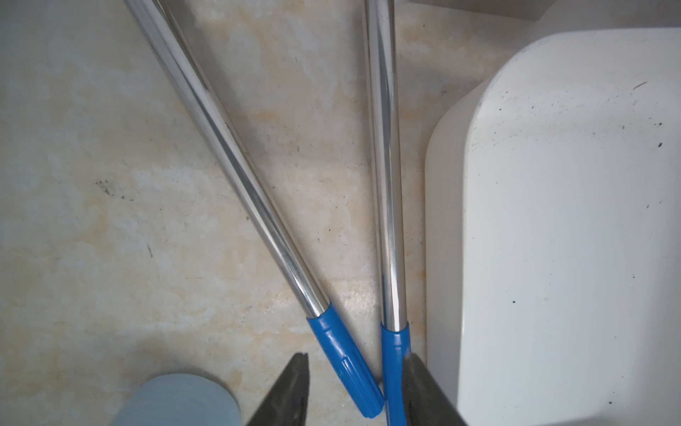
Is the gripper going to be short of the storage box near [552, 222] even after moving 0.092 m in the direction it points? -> yes
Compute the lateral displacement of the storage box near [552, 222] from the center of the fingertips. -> right: 0.184 m
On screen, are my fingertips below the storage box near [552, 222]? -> yes
